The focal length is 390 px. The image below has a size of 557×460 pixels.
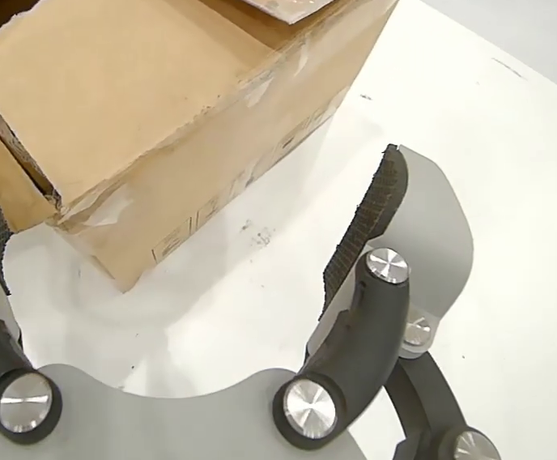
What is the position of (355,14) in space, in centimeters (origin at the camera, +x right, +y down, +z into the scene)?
(4.2, -11.2, 20.0)

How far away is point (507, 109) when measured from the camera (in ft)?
1.25

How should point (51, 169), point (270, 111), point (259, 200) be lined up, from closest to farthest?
1. point (51, 169)
2. point (270, 111)
3. point (259, 200)

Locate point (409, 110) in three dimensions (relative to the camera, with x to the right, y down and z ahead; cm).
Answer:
(11.7, -10.6, 36.7)

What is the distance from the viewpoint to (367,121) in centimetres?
35.8

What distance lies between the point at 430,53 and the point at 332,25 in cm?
24.8

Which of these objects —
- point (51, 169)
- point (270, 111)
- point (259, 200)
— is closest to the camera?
point (51, 169)

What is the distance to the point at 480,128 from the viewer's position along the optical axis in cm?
37.2

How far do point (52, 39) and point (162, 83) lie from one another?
0.06 metres

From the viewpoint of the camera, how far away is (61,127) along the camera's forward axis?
0.479 ft

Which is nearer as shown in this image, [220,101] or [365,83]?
[220,101]

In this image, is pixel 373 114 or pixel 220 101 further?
pixel 373 114

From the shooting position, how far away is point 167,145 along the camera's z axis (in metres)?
0.15

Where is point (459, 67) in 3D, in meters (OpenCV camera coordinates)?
(0.175, -0.154, 0.391)

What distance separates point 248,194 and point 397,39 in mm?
232

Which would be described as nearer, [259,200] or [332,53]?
[332,53]

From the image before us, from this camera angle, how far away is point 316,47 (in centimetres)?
19.5

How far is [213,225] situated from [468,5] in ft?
4.78

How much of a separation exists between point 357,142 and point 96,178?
0.837 ft

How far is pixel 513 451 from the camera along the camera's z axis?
0.30m

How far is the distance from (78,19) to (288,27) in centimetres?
10.7

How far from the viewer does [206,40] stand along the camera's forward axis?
0.17 metres

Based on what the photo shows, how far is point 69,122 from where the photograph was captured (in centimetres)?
14.7
